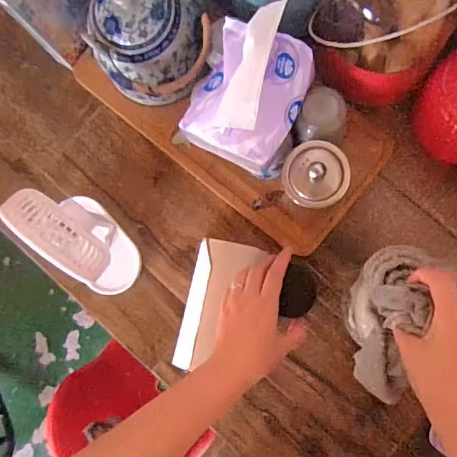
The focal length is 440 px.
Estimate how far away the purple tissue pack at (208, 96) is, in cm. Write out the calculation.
Opposite edges: (281, 32), (225, 160)
Physical size ≈ 14.6 cm
Size in pixels = √((281 - 225)² + (160 - 32)²) = 140 px
Distance from the camera = focal length · physical size / size in pixels = 440 · 14.6 / 140 = 45.9 cm
